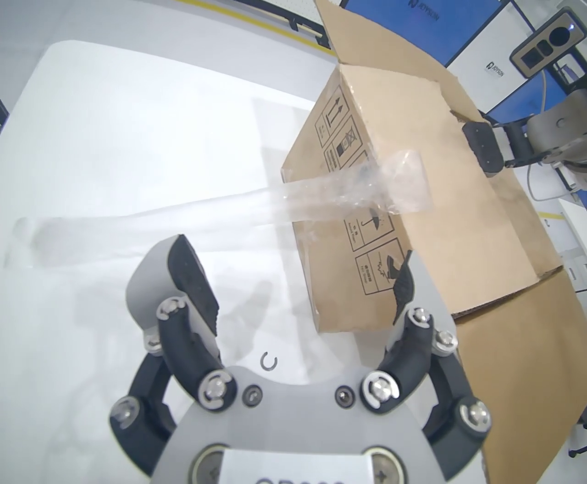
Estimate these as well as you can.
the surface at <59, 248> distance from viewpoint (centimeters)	18.9
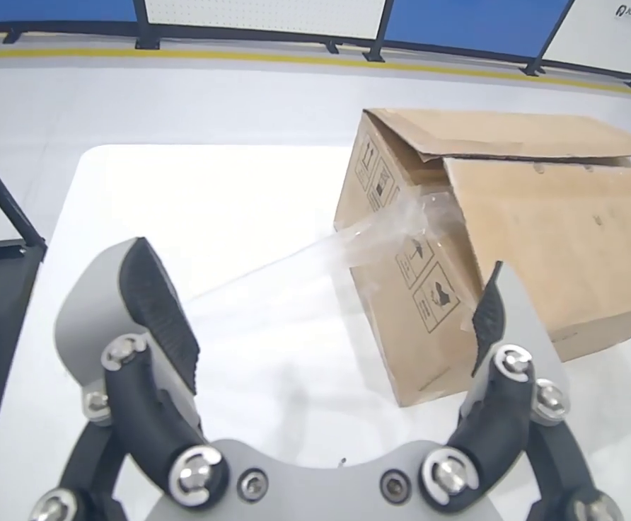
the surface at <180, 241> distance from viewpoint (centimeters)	39.4
